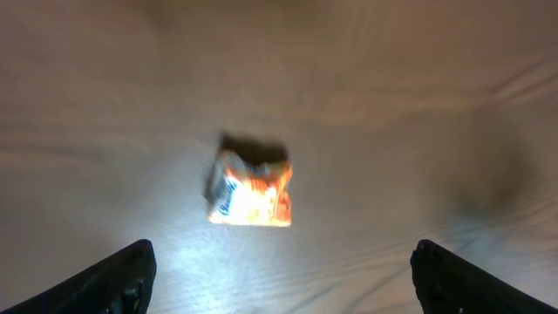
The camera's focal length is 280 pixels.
spatial distance the point at x=164, y=256 to the point at x=237, y=174 (centimetres) = 11.0
the point at x=434, y=33 distance from viewpoint (centimetres) = 28.5
the point at x=456, y=187 distance to camera (centimetres) = 34.7
lens-to-point at x=237, y=174 distance (centimetres) = 22.7
